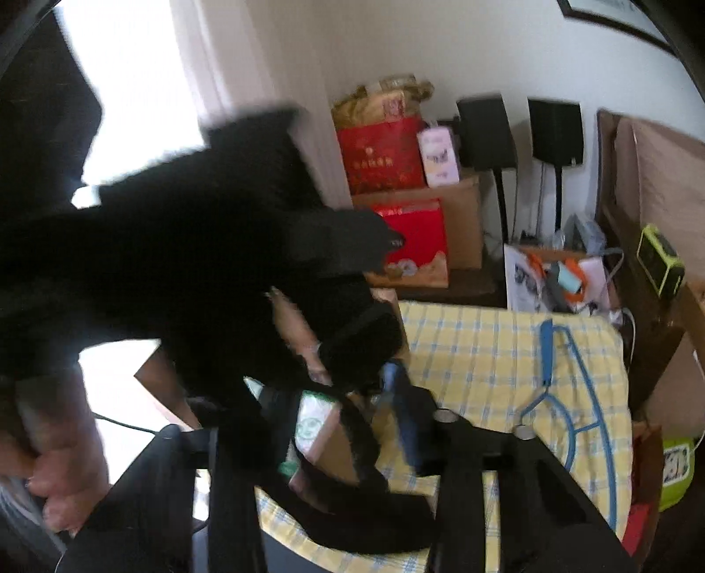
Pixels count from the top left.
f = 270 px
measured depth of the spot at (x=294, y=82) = 518 millimeters
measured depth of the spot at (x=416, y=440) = 72 millimeters
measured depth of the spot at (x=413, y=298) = 763 millimeters
